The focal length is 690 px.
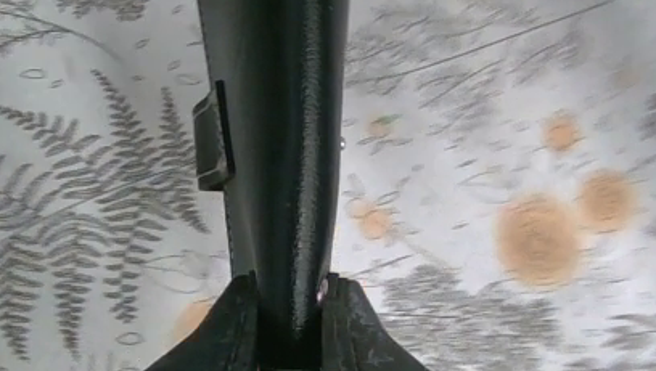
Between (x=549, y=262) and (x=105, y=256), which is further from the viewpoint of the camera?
(x=549, y=262)

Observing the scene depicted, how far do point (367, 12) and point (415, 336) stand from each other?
0.144 m

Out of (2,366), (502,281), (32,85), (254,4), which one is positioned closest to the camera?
(254,4)

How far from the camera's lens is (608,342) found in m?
0.312

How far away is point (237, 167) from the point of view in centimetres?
13.2

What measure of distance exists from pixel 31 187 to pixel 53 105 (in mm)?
33

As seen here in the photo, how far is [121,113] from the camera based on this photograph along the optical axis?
272 millimetres

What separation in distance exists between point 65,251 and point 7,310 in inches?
1.15

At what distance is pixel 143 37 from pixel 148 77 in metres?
0.017

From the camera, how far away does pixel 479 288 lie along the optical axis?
0.300 m

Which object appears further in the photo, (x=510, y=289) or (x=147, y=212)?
(x=510, y=289)

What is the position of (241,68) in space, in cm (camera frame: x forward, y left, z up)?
(12.7, 1.6, 2.1)

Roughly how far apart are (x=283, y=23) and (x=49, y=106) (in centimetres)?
17.4

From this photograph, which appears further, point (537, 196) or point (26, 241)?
point (537, 196)

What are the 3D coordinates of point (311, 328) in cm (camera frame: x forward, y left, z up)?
(12.4, 0.3, -2.6)

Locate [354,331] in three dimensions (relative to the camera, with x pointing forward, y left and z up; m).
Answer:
(0.108, -0.004, -0.023)

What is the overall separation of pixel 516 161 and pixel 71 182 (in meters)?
0.192

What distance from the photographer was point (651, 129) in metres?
0.342

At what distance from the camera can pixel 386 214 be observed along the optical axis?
0.967 feet

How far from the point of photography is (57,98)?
0.266 metres

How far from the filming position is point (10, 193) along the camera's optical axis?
0.835 ft

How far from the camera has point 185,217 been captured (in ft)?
0.889

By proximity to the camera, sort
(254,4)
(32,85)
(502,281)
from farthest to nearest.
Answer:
(502,281)
(32,85)
(254,4)
